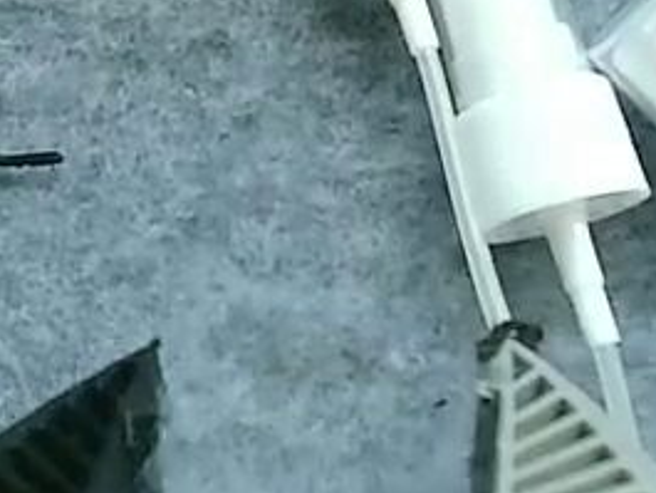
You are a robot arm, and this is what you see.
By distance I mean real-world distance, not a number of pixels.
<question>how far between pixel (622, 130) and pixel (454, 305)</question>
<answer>34mm</answer>
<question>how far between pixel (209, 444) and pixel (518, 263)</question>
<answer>52mm</answer>
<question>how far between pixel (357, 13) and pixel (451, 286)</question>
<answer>44mm</answer>
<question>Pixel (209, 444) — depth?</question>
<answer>162mm</answer>
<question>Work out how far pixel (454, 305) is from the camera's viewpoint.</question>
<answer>164mm</answer>
